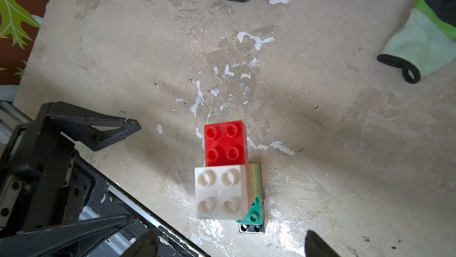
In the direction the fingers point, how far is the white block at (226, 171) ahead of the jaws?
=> 1.2 in
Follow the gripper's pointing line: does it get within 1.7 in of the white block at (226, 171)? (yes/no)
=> Yes
